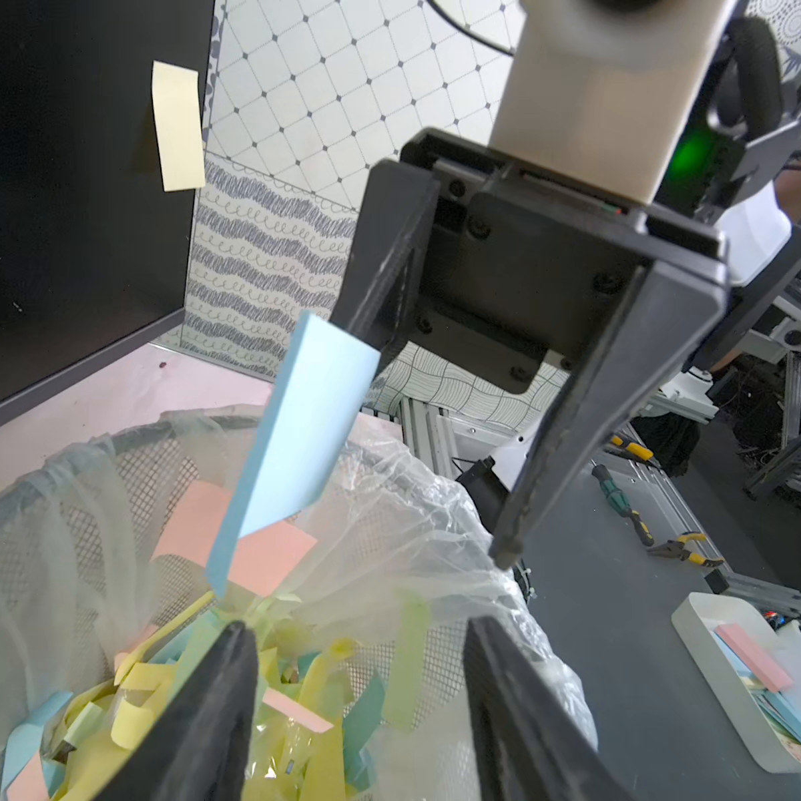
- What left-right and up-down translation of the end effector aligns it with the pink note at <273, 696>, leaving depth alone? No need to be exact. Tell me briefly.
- 47 mm left and 157 mm down, roughly.
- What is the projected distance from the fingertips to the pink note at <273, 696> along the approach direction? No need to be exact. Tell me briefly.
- Looks like 83 mm.
